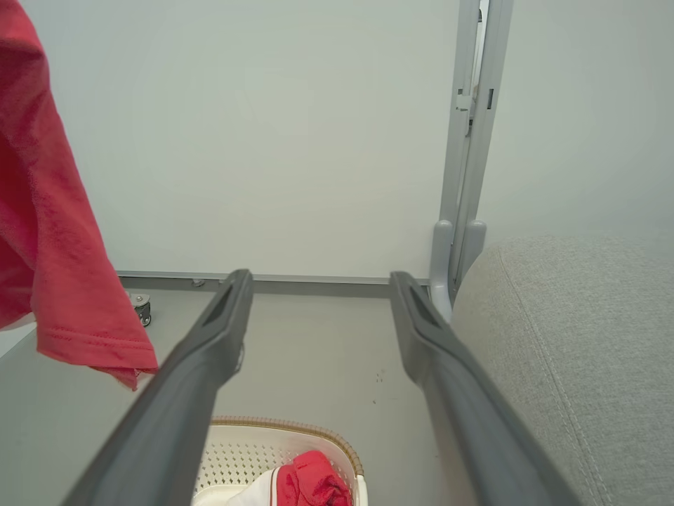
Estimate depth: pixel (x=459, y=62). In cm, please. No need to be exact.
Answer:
63 centimetres, roughly.
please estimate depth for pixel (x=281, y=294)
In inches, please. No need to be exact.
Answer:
About 38 inches.
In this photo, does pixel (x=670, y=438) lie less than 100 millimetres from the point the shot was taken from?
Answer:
no
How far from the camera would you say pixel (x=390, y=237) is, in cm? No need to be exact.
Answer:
Around 82 centimetres.
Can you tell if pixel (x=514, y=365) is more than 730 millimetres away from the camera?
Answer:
no
